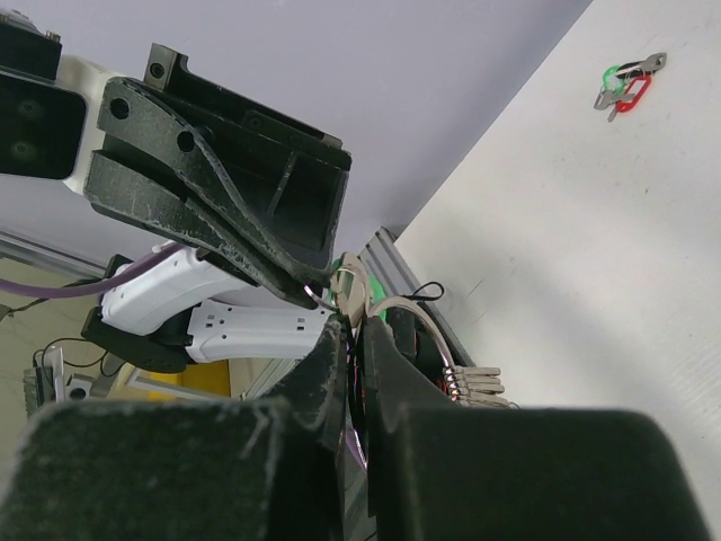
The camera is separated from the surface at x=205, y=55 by 23 inches.
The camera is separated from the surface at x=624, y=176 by 19 inches.
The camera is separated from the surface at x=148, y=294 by 16 inches.
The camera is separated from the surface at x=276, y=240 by 5 inches.
